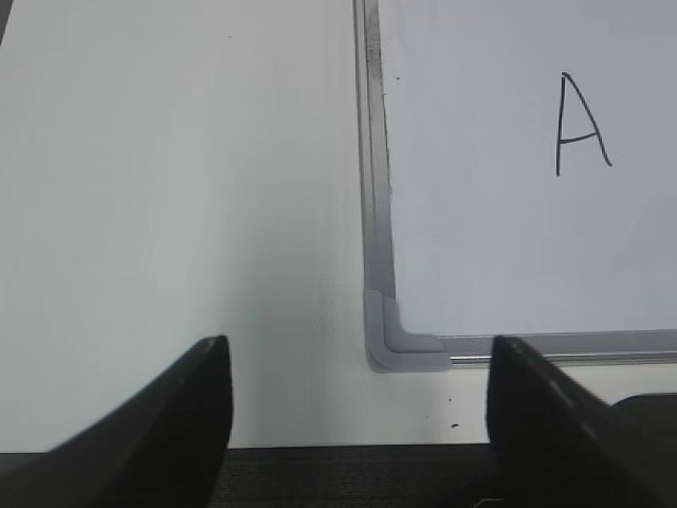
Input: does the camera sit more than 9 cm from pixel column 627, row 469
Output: no
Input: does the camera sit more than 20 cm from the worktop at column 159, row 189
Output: yes
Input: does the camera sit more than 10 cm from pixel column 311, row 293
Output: yes
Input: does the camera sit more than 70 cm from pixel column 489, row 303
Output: no
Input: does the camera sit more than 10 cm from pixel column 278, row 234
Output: yes
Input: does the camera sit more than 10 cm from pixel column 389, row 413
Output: yes
